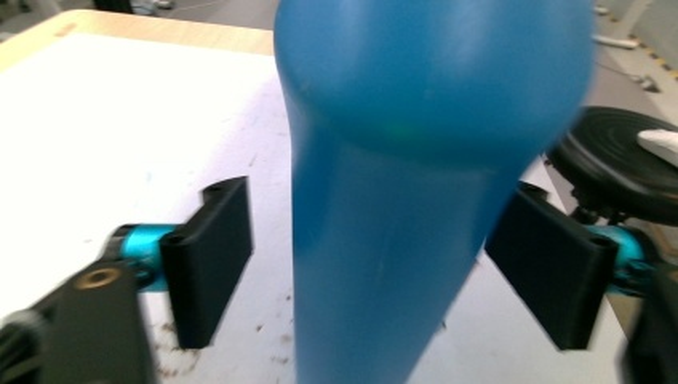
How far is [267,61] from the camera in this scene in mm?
386

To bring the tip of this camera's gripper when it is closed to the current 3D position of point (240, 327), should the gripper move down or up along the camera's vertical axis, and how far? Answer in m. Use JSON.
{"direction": "down", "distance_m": 0.062}

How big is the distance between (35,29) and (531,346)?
60.3 cm

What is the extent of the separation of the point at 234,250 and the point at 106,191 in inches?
7.50

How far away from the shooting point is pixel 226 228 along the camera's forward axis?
0.288 ft

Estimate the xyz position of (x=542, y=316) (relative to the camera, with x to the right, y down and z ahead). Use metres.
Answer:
(0.049, 0.030, 0.082)

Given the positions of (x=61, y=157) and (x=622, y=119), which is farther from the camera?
(x=622, y=119)

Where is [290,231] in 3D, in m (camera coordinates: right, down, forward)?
(-0.030, 0.026, 0.220)

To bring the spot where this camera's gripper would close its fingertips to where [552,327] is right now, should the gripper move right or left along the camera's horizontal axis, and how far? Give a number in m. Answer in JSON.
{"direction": "right", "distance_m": 0.039}

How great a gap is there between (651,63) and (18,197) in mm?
3165

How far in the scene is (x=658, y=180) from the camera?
578 mm

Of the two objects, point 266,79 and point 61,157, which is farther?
point 266,79

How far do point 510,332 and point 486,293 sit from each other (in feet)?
0.076

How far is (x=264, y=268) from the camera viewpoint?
200 mm

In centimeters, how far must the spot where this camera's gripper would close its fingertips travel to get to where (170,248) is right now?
6.1

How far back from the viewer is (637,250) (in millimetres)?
76

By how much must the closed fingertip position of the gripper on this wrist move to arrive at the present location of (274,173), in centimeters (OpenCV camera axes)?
(-5.8, -1.9, 14.6)

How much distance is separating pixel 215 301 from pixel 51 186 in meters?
0.224

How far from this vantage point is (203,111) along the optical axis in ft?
1.014

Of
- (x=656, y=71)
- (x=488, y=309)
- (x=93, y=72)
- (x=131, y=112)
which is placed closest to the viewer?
(x=488, y=309)

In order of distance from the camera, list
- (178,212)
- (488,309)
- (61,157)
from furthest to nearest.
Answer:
1. (61,157)
2. (178,212)
3. (488,309)

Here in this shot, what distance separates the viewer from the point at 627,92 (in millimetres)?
1929

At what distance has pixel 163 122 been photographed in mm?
293

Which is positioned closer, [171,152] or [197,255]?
[197,255]

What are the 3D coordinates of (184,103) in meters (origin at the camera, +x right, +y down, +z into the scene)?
(-0.140, -0.080, 0.315)

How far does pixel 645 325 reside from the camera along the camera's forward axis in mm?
64
